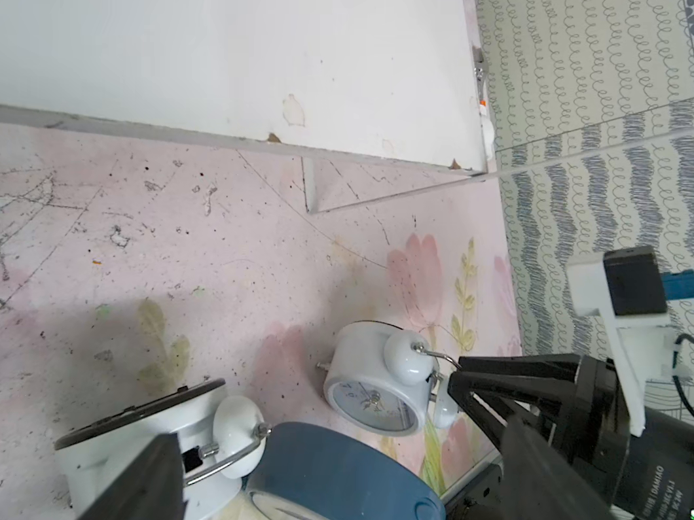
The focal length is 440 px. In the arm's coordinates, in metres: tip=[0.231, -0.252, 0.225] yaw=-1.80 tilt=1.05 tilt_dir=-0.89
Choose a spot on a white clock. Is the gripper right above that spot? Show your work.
White clock: pixel (382, 372)
Spot straight below the gripper: (52, 393)
Error right in the image ≈ 0.184 m
Error up in the image ≈ 0.006 m
Image right, in the arm's axes = (cos(yaw), sin(yaw)) = (cos(-1.80), sin(-1.80)) = (-0.227, -0.974)
Image up, in the arm's axes = (-sin(yaw), cos(yaw)) = (0.974, -0.227)
Move = error right × image right + error up × image up = 0.184 × (-0.227, -0.974) + 0.006 × (0.974, -0.227) = (-0.036, -0.181) m
Target = tip + move = (0.231, -0.252) + (-0.036, -0.181) = (0.195, -0.433) m
Length of the move = √((-0.036)² + (-0.181)²) = 0.185 m
Lined up (within 0.02 m)? 0.185 ≥ 0.02, so no
